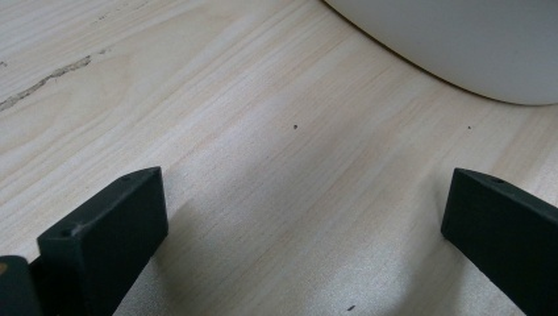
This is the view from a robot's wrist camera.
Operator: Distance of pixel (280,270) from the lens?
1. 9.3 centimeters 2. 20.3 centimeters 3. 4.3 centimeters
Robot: 1
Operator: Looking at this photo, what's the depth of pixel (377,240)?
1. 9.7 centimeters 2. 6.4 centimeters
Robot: 1
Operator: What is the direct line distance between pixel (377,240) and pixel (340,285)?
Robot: 2.0 centimeters
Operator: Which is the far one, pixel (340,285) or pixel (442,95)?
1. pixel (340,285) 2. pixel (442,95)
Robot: 2
